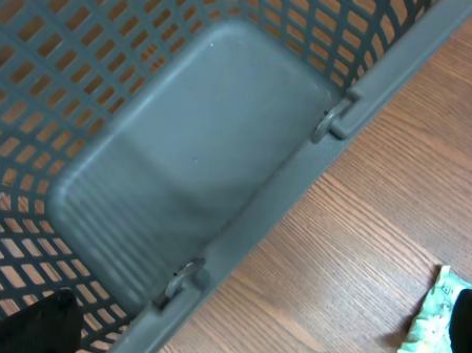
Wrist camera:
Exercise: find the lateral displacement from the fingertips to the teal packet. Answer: right by 7.3 in
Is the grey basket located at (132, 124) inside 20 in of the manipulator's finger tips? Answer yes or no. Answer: yes
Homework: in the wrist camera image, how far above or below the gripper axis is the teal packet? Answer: down by 9.4 in
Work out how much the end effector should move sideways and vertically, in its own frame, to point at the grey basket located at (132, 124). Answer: left by 6.1 in; down by 1.9 in
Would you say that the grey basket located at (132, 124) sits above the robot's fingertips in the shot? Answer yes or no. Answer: yes
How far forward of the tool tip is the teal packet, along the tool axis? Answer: 7.0 in
